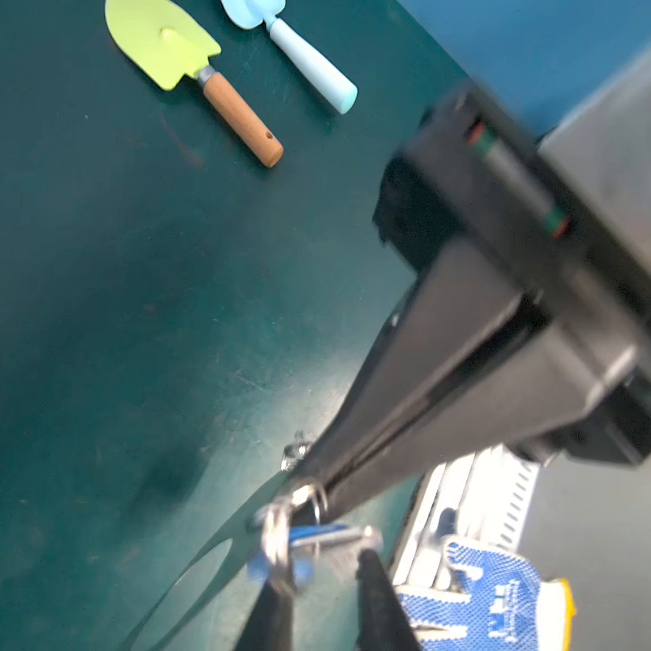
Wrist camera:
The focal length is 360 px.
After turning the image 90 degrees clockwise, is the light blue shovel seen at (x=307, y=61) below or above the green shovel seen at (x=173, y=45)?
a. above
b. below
b
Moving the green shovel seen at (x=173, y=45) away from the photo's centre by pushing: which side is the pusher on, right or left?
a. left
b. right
b
